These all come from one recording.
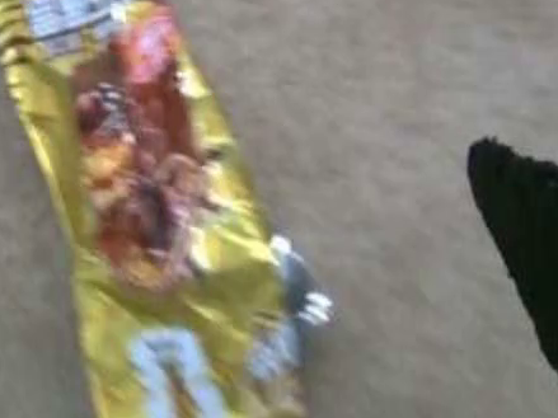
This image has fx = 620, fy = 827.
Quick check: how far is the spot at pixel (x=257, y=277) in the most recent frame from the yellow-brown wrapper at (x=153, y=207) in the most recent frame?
roughly 4 cm
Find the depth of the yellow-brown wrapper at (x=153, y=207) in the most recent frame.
roughly 19 cm
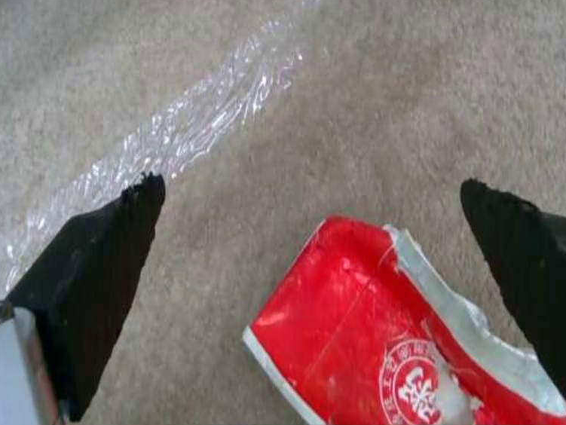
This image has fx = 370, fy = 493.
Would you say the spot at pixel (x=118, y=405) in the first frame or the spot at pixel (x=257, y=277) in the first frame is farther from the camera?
the spot at pixel (x=257, y=277) in the first frame
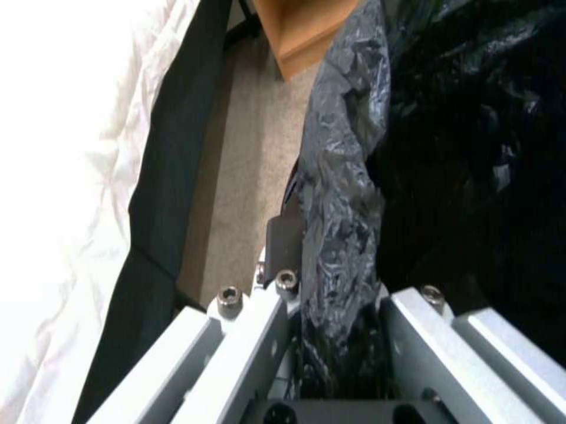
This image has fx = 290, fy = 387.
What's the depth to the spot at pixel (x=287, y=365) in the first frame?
roughly 17 cm
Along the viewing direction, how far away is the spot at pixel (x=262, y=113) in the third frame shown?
roughly 92 cm
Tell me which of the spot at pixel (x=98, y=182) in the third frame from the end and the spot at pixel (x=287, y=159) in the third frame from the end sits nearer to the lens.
the spot at pixel (x=98, y=182) in the third frame from the end
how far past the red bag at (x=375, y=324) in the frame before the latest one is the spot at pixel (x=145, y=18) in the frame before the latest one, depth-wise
roughly 11 cm
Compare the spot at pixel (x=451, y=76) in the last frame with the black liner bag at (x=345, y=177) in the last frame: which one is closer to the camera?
the black liner bag at (x=345, y=177) in the last frame
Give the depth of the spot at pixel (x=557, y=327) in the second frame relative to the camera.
roughly 8 cm
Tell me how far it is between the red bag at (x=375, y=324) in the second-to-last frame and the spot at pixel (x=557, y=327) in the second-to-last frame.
roughly 10 cm
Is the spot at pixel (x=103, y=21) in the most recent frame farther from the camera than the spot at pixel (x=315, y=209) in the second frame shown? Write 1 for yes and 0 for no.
1
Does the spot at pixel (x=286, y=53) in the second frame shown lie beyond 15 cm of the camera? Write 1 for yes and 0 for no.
1
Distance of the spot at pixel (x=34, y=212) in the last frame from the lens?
roughly 23 cm
